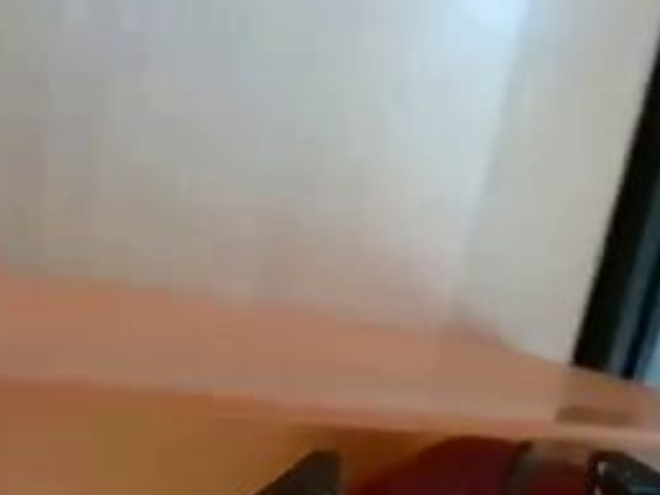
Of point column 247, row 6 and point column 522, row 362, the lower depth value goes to point column 247, row 6.
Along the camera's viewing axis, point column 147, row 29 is 13.8 centimeters out.
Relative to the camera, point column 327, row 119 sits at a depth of 16.1 centimeters.
